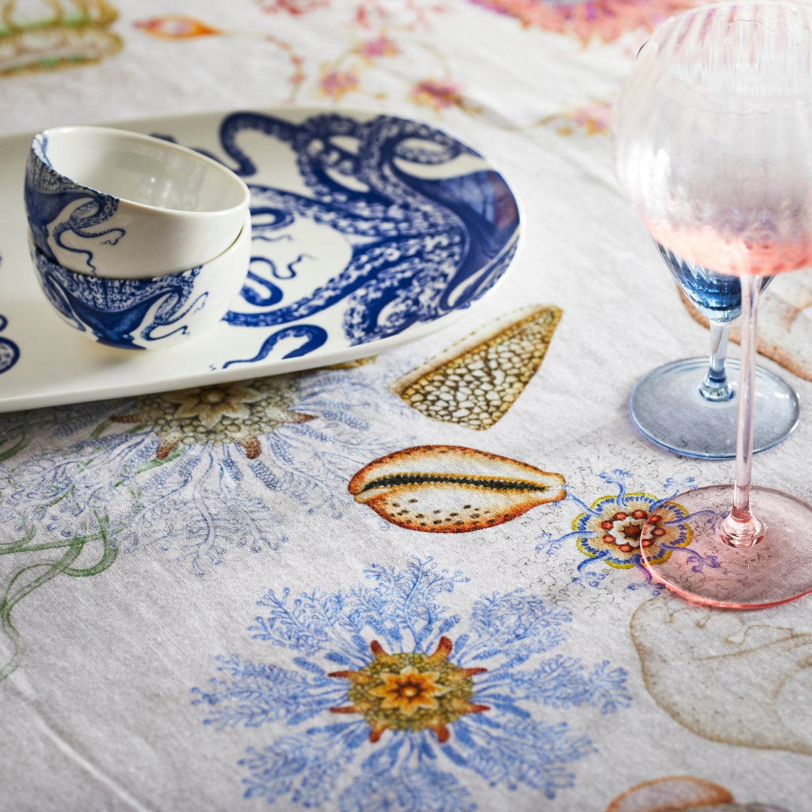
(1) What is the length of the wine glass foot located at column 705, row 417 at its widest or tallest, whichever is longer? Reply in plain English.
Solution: The length of the wine glass foot located at column 705, row 417 is about 7.4 cm.
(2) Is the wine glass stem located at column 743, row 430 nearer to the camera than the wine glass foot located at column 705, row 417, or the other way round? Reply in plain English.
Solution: The nearer to the camera, of the wine glass foot located at column 705, row 417 and the wine glass stem located at column 743, row 430, is the wine glass stem.
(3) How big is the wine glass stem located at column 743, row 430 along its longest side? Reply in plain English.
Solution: Physically, the wine glass stem located at column 743, row 430 is about 10.2 cm in length.
